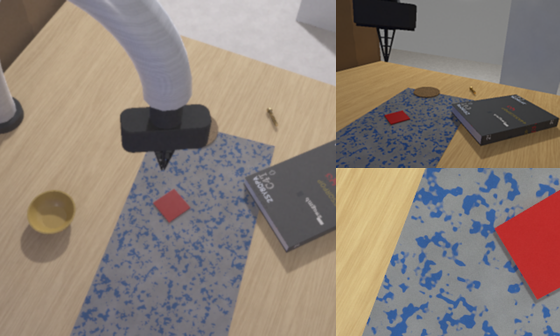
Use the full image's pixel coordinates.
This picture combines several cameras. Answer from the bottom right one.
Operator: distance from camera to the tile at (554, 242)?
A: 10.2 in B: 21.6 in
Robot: A
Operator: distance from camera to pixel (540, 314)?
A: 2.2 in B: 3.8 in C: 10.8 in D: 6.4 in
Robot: C
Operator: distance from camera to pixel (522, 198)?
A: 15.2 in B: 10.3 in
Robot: B
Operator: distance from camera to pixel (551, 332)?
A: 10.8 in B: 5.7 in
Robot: A
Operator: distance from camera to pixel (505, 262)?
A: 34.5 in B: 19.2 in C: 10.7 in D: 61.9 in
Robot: C
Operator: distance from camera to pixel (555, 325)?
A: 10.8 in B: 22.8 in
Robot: A
